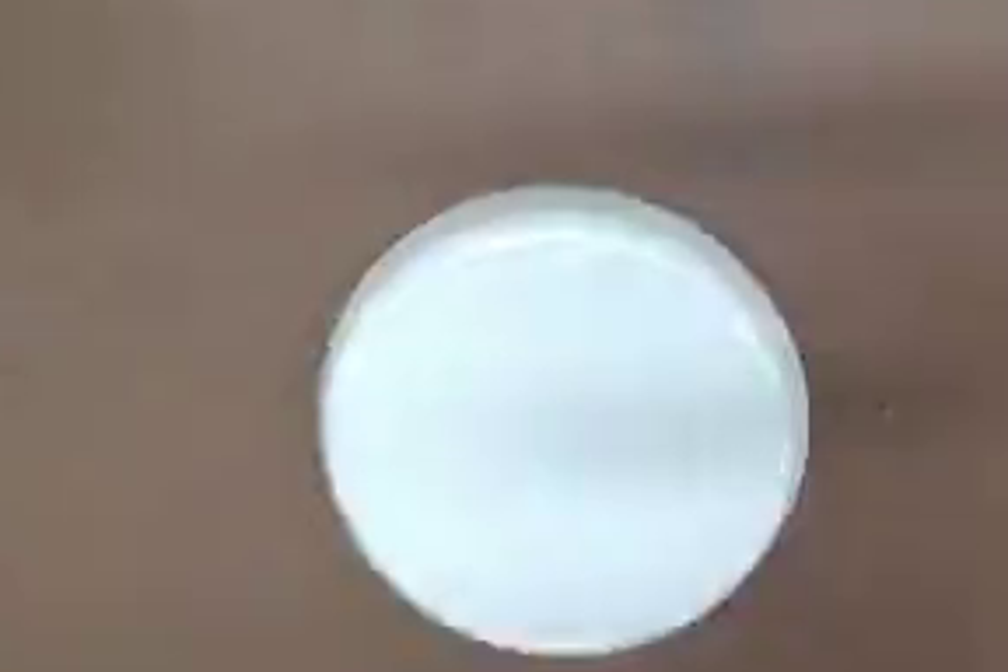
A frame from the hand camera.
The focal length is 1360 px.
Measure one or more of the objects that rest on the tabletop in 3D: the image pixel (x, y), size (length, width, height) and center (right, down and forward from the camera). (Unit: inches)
- white round plate: [554, 421], [6.9, 6.8, 1.3], [0.9, 1.3, 19.8] in

